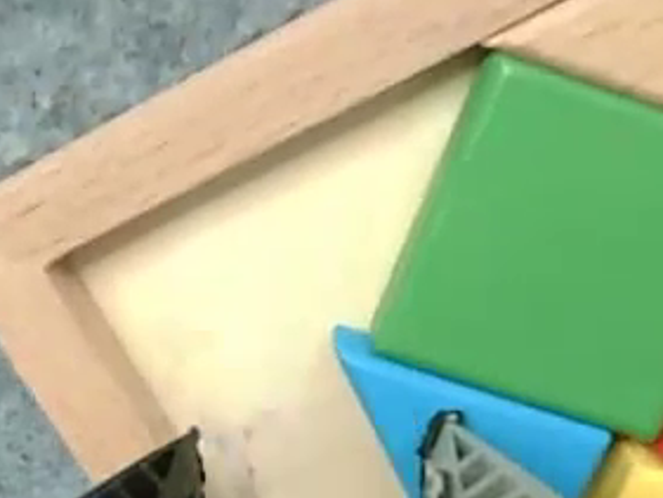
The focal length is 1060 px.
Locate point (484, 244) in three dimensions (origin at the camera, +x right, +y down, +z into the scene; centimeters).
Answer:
(1.6, 0.0, 11.5)

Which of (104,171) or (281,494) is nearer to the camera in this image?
(104,171)

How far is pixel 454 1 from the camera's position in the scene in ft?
0.351

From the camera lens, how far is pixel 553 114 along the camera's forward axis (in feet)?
0.360

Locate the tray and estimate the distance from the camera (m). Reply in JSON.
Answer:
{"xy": [263, 109], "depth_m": 0.111}

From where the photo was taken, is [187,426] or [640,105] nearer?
[640,105]

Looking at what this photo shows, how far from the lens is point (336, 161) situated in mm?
118

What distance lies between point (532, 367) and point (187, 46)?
0.169 feet

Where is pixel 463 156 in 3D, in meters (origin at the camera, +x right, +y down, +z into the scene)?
(0.014, -0.009, 0.112)

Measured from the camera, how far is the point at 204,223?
121mm

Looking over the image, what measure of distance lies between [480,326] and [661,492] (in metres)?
0.029

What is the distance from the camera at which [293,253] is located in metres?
0.122

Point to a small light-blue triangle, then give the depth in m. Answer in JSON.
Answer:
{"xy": [381, 385], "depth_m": 0.123}

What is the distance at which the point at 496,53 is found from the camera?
0.111 m

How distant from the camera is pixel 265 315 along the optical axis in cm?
12.5

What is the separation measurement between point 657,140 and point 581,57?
1.1 cm

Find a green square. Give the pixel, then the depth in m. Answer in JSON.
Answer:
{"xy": [581, 241], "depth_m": 0.115}

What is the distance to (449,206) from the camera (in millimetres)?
114
